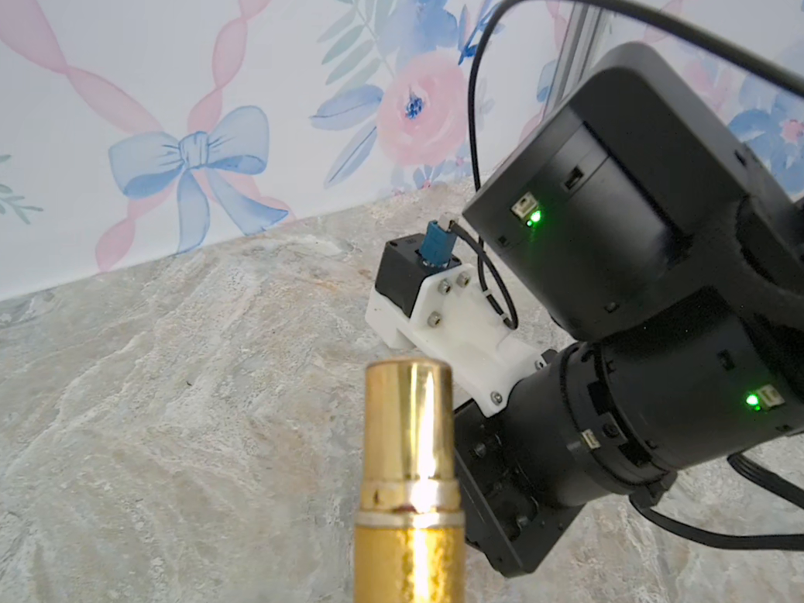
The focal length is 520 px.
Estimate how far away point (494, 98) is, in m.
0.658
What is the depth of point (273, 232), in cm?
52.4
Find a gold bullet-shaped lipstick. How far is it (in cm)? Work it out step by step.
Position in the image: (407, 534)
Endpoints: (355, 563), (463, 565)
Span in the image = √((463 − 355)² + (565 − 563)²) = 108 px
Actual span ≈ 1.7 cm
Depth = focal length × actual span ÷ span in the image = 520 × 1.7 ÷ 108 = 8.2 cm
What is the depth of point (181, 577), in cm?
28.4
